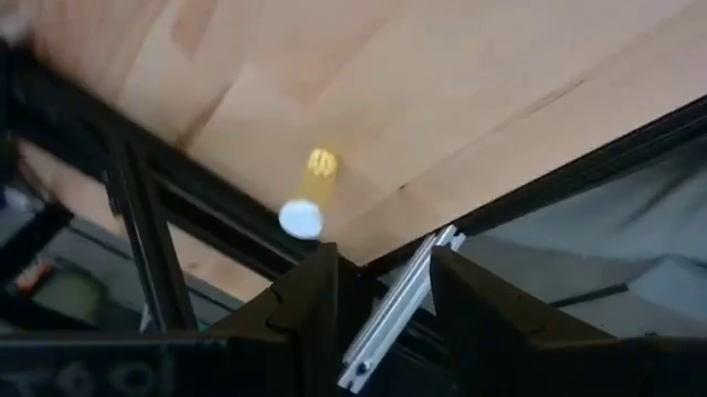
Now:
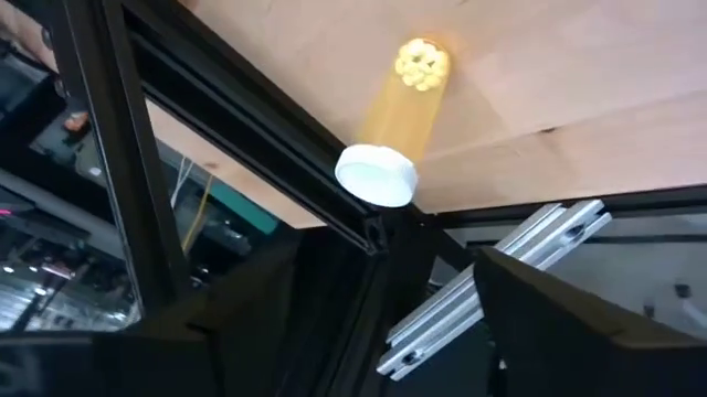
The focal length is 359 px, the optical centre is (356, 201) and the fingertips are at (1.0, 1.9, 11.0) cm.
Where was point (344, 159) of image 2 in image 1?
[283, 214]
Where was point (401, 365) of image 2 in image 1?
[356, 377]
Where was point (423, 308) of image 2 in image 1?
[366, 326]
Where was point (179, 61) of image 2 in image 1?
[182, 187]
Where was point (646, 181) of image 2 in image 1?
[474, 201]
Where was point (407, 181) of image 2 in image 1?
[319, 220]
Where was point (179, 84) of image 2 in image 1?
[181, 201]
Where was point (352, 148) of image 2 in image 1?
[288, 207]
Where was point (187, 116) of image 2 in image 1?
[186, 225]
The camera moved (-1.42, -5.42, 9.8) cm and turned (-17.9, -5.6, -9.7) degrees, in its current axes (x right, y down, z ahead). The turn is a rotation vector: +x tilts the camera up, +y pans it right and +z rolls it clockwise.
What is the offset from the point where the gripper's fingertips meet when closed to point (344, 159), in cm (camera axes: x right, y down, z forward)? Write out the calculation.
Same point in image 1: (283, 214)
Lens distortion: small
Corrected for the turn = (283, 214) rotated by (17.9, 5.6, 9.7) degrees = (325, 90)
Parallax in y = 90 - 159 = -69 px
Pixels from centre = 90 - 201 = -111 px
Depth = (focal length * move down - pixels from centre * move ahead) / parallax = (359 * (-5.42) - (-111) * 9.8) / (-69) = (-1945.78 - (-1087.8)) / (-69) = -857.98 / (-69) = 12.4 cm
Right of the camera = (x - centre x) * depth / focal length = (344 - 356) * 12.4 / 359 = -0.4 cm
Down from the camera = (y - centre y) * depth / focal length = (159 - 201) * 12.4 / 359 = -1.5 cm
Offset = (right, down, depth) - fingertips = (-0.4, -1.5, 12.4) - (1.0, 1.9, 11.0) = (-1.4, -3.4, 1.4) cm
Between the fingers? no
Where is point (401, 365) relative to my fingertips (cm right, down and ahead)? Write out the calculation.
Same point in image 1: (356, 377)
Lens distortion: small
Corrected for the turn = (356, 377) rotated by (17.9, 5.6, 9.7) degrees = (372, 254)
Parallax in y = 254 - 365 = -111 px
Pixels from centre = 254 - 201 = 53 px
Depth = (focal length * move down - pixels from centre * move ahead) / parallax = (359 * (-5.42) - 53 * 9.8) / (-111) = (-1945.78 - 519.4) / (-111) = -2465.18 / (-111) = 22.2 cm
Right of the camera = (x - centre x) * depth / focal length = (401 - 356) * 22.2 / 359 = 2.8 cm
Down from the camera = (y - centre y) * depth / focal length = (365 - 201) * 22.2 / 359 = 10.1 cm
Offset = (right, down, depth) - fingertips = (2.8, 10.1, 22.2) - (1.0, 1.9, 11.0) = (1.8, 8.2, 11.2) cm
Between the fingers? no
